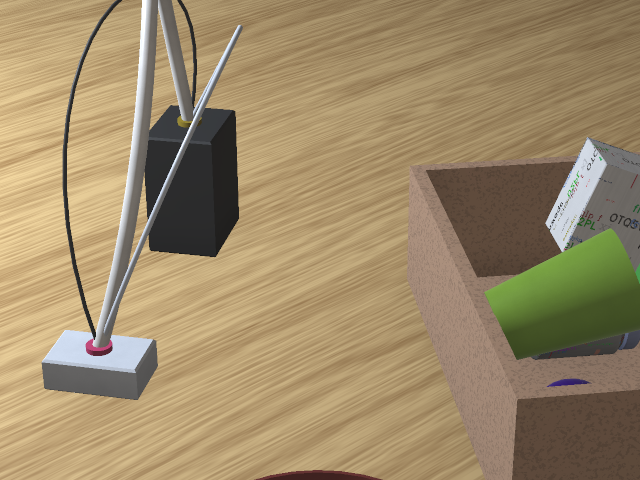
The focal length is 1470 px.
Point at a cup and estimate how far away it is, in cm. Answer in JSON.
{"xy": [569, 298], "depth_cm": 111.4}
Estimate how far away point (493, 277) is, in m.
1.424
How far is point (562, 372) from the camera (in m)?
1.270
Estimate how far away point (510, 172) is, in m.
1.377
